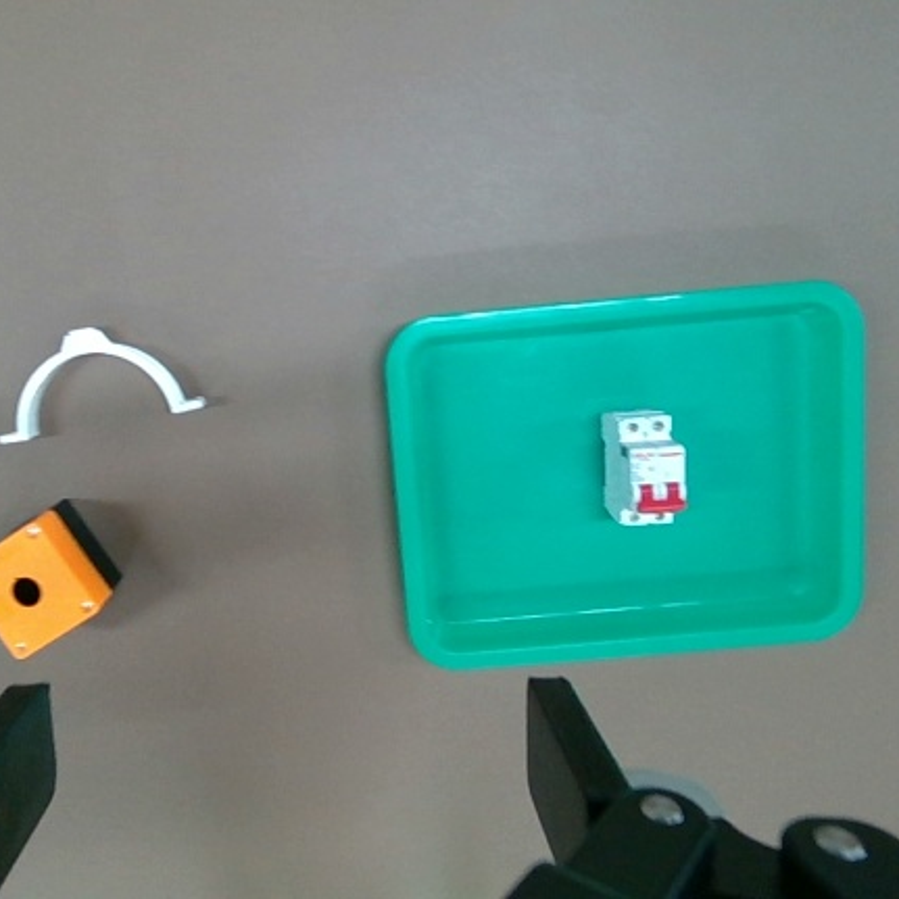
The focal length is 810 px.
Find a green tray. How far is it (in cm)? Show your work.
Pixel: (520, 574)
Edge pixels: (397, 497), (863, 456)
Span in pixels = √((863 − 397)² + (497 − 456)²) = 468 px
Real span ≈ 32.9 cm
Distance = focal length × real span ÷ span in pixels = 810 × 32.9 ÷ 468 = 56.9 cm
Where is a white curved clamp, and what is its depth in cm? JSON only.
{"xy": [80, 341], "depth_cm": 58.2}
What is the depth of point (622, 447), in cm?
55.4
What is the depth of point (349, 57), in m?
0.559
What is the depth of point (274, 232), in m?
0.580
